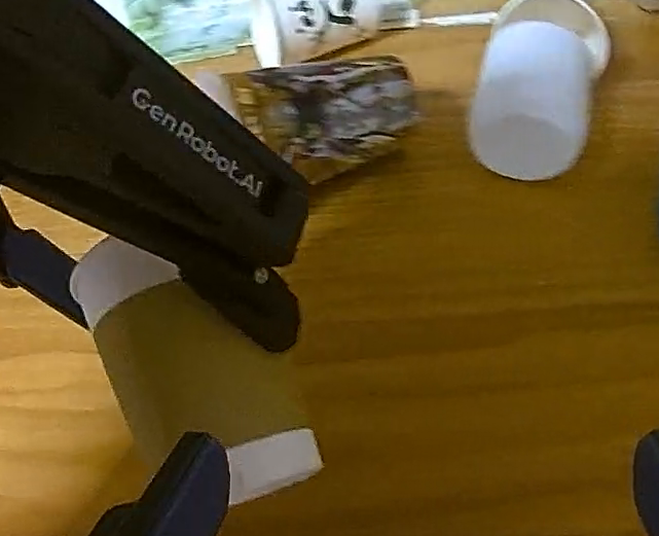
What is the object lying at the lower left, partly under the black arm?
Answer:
A cup with a wide olive-tan band
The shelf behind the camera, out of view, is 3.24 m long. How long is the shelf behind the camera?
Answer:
The shelf behind the camera is 3.24 m long.
What distance separates pixel (148, 22) from the camera? I need it in meters.
Answer:
around 0.595 meters
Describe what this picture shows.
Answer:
Several cups lie on a wooden surface, with a black robotic gripper reaching over them from the left.
Using depth, how far is pixel (260, 453) from the point at (533, 105)? I need it in meters.
Answer:
around 0.219 meters
how far apart pixel (585, 371) and pixel (216, 380)
I need it in meters.
Answer:
around 0.158 meters
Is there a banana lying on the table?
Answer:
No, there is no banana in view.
